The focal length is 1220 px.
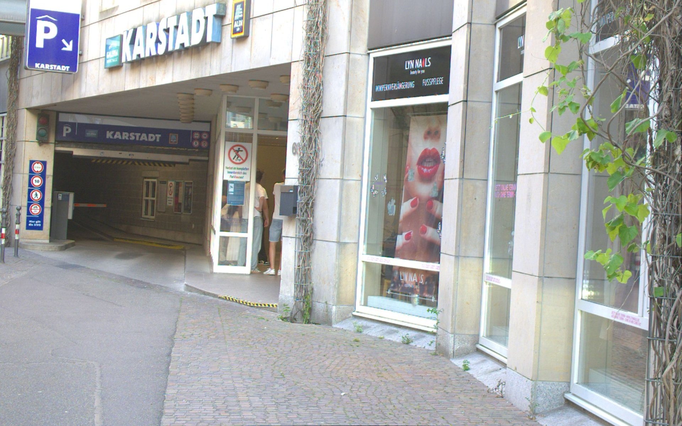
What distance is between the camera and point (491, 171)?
38.3 ft

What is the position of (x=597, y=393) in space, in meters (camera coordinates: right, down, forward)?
(1.80, 1.28, 8.47)

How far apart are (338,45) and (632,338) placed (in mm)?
7436

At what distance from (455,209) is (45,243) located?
17.3m

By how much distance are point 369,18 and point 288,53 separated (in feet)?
6.33

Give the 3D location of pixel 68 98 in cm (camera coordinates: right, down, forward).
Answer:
(-568, -230, 2562)

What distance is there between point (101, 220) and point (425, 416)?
31987mm

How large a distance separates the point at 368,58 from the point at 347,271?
254cm

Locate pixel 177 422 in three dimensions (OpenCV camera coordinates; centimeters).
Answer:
(-109, 144, 825)

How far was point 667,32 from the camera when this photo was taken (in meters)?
5.76

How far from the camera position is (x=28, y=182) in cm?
2840

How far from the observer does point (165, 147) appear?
94.8ft

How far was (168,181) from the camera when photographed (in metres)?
34.6

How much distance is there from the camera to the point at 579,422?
8446 millimetres

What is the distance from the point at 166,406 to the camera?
28.7 feet

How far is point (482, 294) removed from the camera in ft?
38.4

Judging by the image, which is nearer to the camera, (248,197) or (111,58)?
(248,197)

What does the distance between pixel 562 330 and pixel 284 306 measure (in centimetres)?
743

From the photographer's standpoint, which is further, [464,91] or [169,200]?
[169,200]

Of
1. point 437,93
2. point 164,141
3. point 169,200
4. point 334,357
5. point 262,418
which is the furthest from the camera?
point 169,200

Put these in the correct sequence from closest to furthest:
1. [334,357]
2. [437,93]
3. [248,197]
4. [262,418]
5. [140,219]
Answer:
1. [262,418]
2. [334,357]
3. [437,93]
4. [248,197]
5. [140,219]

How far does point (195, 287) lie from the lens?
18.7 m

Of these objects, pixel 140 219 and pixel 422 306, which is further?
pixel 140 219
